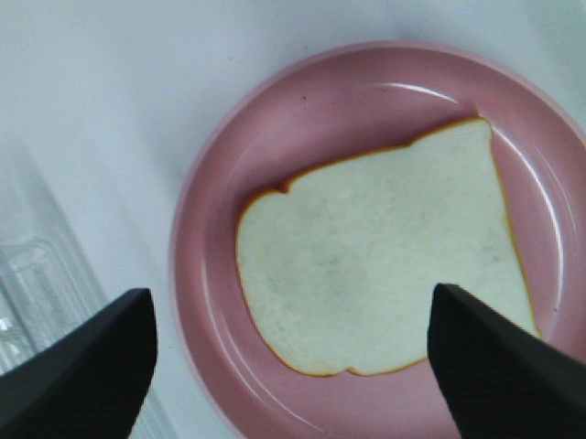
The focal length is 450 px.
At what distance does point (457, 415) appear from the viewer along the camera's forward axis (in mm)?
106

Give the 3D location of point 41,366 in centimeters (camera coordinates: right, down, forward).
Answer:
(-4.4, 2.9, 8.0)

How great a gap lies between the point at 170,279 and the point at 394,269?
0.105 meters

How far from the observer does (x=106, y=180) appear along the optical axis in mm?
235

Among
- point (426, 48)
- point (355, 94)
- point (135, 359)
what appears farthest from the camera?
point (355, 94)

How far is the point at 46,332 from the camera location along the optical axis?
0.239 m

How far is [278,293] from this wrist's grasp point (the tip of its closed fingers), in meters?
0.091

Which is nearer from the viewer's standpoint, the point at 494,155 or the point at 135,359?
the point at 135,359

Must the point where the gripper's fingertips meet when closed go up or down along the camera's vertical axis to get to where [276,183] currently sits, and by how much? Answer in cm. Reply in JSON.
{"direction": "up", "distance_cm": 4.0}

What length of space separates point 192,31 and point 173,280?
125 mm

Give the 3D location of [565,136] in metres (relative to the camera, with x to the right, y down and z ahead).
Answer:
(0.122, -0.028, 0.204)

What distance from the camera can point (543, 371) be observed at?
77 millimetres

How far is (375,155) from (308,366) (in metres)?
0.104

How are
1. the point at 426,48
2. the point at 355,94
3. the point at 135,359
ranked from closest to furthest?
the point at 135,359
the point at 426,48
the point at 355,94

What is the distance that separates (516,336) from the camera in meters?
0.090

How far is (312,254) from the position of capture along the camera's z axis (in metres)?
0.210

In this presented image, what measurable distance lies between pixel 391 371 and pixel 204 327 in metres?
0.091

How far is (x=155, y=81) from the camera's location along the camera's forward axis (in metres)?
0.232

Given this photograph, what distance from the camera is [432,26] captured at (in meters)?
0.231

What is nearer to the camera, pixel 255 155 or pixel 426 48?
pixel 426 48

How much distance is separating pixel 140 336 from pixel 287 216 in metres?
0.110

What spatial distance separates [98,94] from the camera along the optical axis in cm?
23.2

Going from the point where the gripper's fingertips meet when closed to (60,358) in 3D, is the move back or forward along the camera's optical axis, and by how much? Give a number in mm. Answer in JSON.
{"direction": "back", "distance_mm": 38}

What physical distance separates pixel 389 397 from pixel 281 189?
122mm

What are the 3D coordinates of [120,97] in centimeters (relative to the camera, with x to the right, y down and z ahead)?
(-8.7, -5.2, 23.3)

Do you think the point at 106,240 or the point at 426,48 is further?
the point at 106,240

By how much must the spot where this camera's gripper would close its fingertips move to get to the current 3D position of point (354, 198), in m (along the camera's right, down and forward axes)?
(0.029, -0.032, 0.088)
